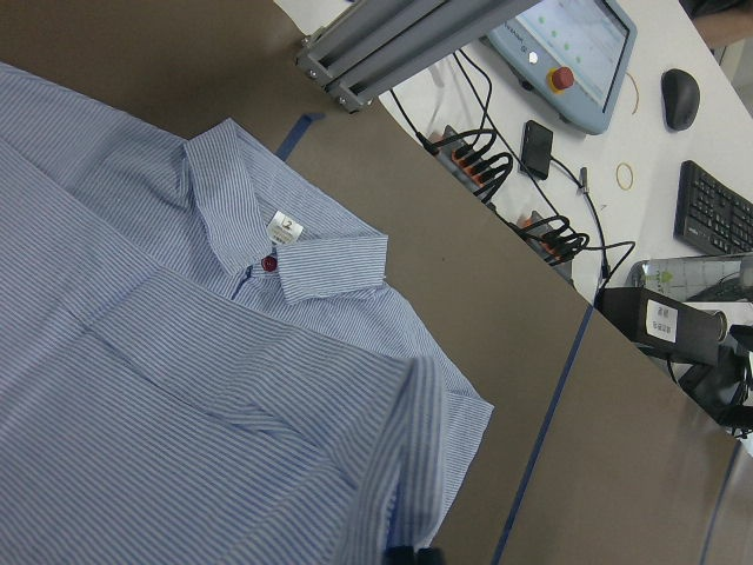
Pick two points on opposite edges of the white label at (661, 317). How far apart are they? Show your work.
Physical span ≈ 4.9 cm
Opposite edges: (660, 338), (662, 306)
Apparent span = √((662 − 660)² + (338 − 306)²) = 32 px
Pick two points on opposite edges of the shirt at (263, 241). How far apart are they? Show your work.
Physical span ≈ 11.9 cm
Opposite edges: (219, 294), (311, 185)
Apparent span = √((311 − 219)² + (294 − 185)²) = 143 px
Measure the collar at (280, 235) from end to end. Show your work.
Physical span ≈ 16.1 cm
Opposite edges: (188, 166), (353, 290)
Apparent span = √((353 − 188)² + (290 − 166)²) = 206 px
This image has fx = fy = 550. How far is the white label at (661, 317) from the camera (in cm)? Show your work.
Depth = focal length × physical span ÷ apparent span = 550 × 4.9 ÷ 32 = 84.2 cm
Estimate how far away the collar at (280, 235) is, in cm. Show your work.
Depth = focal length × physical span ÷ apparent span = 550 × 16.1 ÷ 206 = 43.0 cm
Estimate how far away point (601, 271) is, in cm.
84.3
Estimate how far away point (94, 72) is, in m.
0.373
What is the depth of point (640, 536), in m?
0.696
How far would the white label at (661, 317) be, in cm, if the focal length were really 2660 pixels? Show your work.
Depth = focal length × physical span ÷ apparent span = 2660 × 4.9 ÷ 32 = 407.3 cm
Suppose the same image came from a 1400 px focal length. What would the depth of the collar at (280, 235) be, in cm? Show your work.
Depth = focal length × physical span ÷ apparent span = 1400 × 16.1 ÷ 206 = 109.4 cm
